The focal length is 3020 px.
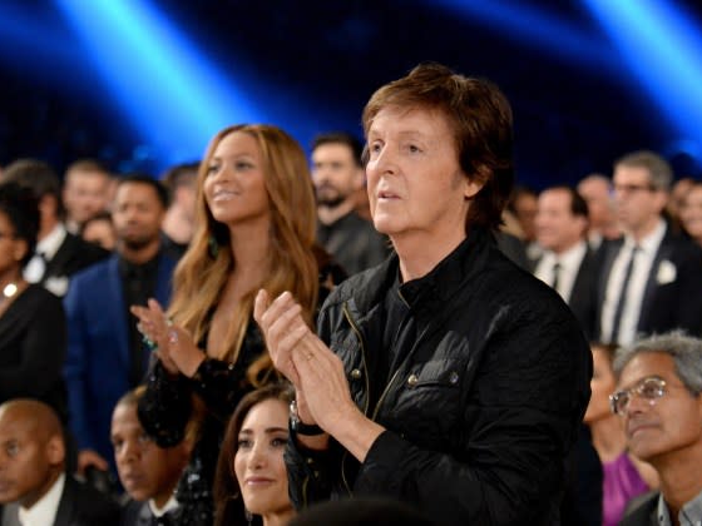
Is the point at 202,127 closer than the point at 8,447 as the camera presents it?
No

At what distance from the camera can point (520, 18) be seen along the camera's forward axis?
22140 millimetres

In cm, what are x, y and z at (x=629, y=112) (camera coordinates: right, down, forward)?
(202, -109, 2187)

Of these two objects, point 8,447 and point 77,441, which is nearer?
point 8,447

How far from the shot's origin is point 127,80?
74.1 ft

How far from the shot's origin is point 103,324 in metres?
12.2

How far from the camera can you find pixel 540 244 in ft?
54.9

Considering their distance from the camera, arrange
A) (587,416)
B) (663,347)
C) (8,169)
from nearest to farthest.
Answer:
(663,347) → (587,416) → (8,169)

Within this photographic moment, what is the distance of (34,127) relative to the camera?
22.9 meters

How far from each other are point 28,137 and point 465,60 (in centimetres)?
333

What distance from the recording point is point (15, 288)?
10954 millimetres

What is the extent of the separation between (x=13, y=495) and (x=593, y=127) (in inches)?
506

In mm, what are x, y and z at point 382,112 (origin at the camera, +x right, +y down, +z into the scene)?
(56, -265, 5305)

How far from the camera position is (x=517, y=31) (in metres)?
22.3

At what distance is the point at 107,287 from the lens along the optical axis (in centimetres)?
1231

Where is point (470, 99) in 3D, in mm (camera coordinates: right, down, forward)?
(207, -283, 5226)

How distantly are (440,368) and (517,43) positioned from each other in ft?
57.5

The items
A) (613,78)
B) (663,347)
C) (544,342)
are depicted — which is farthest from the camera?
(613,78)

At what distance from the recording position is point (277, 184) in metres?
8.26

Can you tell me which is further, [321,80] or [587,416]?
[321,80]

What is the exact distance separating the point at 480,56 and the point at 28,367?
12.4 metres

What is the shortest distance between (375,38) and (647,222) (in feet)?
29.9

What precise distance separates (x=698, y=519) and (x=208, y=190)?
1617mm
